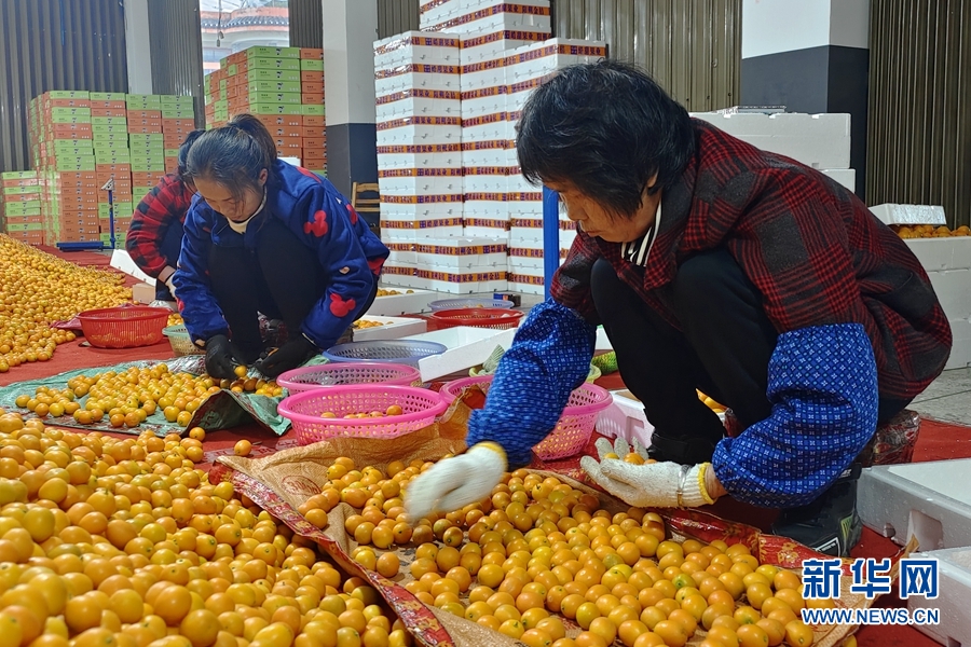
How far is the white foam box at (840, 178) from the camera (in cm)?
386.7
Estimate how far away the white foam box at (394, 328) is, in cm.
408.4
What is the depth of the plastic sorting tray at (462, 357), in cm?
277.1
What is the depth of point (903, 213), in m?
3.85
